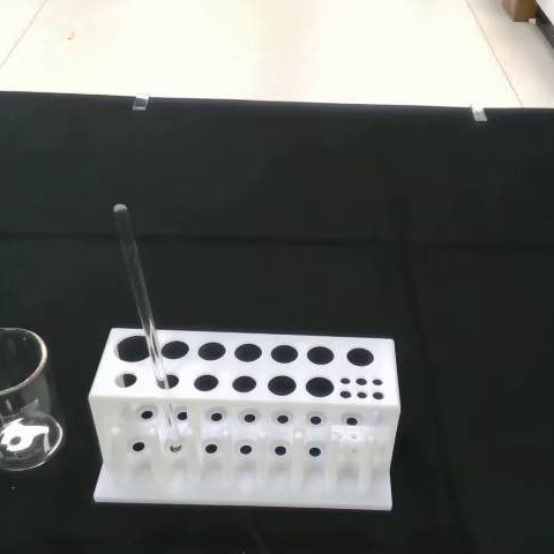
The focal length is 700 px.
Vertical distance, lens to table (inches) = 19.5
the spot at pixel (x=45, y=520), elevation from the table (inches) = 0.0
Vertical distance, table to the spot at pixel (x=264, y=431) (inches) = 2.3
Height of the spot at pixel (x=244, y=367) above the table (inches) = 3.4
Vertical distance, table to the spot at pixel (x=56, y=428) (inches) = 0.8
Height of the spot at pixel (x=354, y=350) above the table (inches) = 3.4
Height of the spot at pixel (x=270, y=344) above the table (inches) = 3.4
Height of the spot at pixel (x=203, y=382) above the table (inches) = 3.0
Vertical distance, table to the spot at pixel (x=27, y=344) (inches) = 3.4
